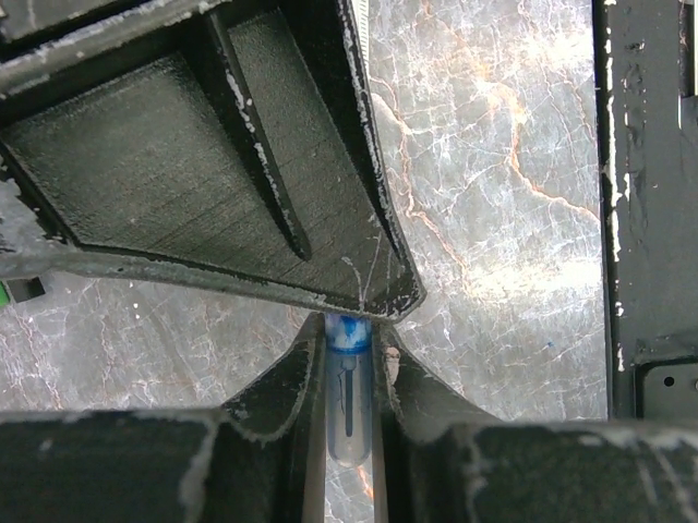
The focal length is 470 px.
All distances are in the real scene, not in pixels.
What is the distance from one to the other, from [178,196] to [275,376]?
39 millimetres

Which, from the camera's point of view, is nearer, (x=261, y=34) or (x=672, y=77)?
(x=261, y=34)

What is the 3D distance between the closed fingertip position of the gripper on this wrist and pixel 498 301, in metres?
0.165

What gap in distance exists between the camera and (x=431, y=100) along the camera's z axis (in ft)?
0.892

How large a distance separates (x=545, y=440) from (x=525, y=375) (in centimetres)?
28.2

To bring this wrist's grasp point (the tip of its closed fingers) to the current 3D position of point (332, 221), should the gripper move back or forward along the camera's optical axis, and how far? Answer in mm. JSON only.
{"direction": "back", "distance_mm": 51}

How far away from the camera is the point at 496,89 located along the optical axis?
0.269 meters

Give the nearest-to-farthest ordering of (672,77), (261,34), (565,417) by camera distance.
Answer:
(261,34), (672,77), (565,417)

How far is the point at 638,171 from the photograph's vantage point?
27.0 cm

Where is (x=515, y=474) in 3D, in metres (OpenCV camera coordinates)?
(0.011, 0.014, 0.032)

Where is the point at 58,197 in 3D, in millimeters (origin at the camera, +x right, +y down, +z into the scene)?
(-43, -10, 70)

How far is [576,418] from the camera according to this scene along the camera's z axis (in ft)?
0.965

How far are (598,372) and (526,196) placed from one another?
0.390 feet

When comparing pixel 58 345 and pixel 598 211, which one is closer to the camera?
pixel 598 211

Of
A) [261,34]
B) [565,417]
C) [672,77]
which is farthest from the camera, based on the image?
[565,417]

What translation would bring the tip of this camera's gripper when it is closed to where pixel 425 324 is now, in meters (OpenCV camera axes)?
(0.047, 0.020, 0.142)

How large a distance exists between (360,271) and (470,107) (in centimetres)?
20.2

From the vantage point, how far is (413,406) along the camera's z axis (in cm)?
7.7

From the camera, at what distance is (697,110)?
0.861 feet

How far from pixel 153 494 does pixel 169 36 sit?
0.062 meters

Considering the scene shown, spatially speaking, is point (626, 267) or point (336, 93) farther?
point (626, 267)

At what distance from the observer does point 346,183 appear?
0.324 feet

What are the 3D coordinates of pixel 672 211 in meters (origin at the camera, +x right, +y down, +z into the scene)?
(0.189, -0.029, 0.271)

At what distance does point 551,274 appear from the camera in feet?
0.925

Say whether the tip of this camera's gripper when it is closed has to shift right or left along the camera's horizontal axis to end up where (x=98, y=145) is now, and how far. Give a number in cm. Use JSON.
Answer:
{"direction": "left", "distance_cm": 3.9}

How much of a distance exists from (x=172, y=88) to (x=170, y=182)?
0.015 metres

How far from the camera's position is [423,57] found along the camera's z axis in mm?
269
